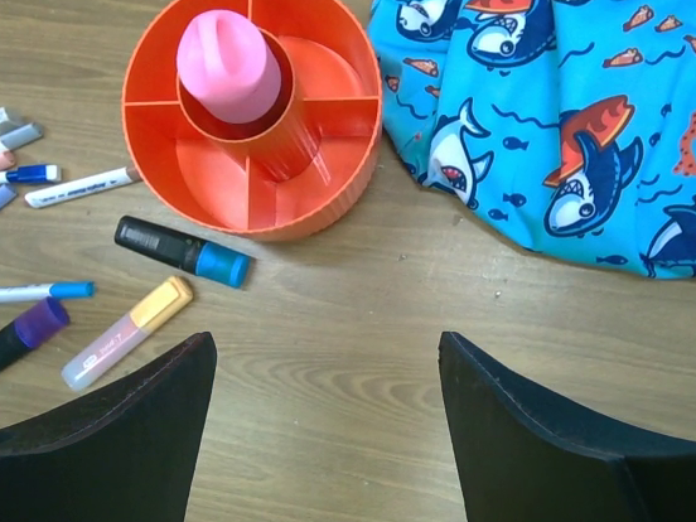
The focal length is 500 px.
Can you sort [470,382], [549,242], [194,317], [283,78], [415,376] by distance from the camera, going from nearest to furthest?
[470,382]
[283,78]
[549,242]
[415,376]
[194,317]

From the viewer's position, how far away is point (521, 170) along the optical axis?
0.33 metres

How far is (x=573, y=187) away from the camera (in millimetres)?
296

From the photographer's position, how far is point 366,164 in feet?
0.94

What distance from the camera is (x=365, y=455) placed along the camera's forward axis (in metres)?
0.34

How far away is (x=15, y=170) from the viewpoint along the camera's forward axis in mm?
389

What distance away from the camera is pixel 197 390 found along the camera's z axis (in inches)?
5.07

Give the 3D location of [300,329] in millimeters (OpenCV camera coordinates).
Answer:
(-34, 50, 359)

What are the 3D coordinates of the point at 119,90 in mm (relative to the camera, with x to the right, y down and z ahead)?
(-183, -136, 396)

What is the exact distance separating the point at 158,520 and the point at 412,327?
10.36 inches

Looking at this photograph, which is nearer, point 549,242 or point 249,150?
point 249,150

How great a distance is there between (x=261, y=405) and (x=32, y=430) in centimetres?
29.1

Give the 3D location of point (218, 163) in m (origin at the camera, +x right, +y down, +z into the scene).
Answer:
(-0.091, -0.068, 0.349)

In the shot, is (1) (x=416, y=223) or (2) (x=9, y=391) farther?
(2) (x=9, y=391)

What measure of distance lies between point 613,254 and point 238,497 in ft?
1.00

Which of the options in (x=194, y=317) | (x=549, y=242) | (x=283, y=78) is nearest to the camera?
(x=283, y=78)

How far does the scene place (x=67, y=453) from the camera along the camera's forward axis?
68 mm

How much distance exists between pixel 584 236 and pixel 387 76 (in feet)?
0.54

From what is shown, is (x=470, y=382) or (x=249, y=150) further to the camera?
(x=249, y=150)

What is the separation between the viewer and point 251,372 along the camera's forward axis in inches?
14.21

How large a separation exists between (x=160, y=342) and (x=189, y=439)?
0.27m

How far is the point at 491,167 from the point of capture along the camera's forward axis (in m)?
0.33

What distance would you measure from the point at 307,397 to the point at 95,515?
285mm
